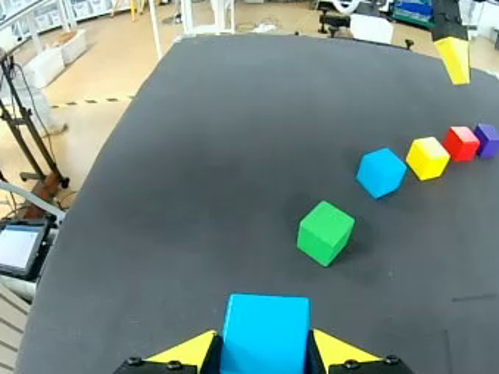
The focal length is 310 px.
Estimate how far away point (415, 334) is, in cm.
19.9
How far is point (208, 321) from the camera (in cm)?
20.4
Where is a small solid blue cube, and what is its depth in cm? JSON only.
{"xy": [267, 327], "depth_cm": 10.0}
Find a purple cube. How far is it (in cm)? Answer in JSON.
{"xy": [486, 133], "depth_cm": 30.7}
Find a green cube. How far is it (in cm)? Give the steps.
Location: (326, 228)
Edge pixels: (308, 255), (339, 210)
Size in the image = √((339 - 308)² + (255 - 210)²) = 55 px
Real size ≈ 4.0 cm
Distance = focal length × real size / size in the image = 310 × 4.0 / 55 = 22.5 cm
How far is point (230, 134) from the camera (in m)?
0.321
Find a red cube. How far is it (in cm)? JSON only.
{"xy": [459, 143], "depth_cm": 29.7}
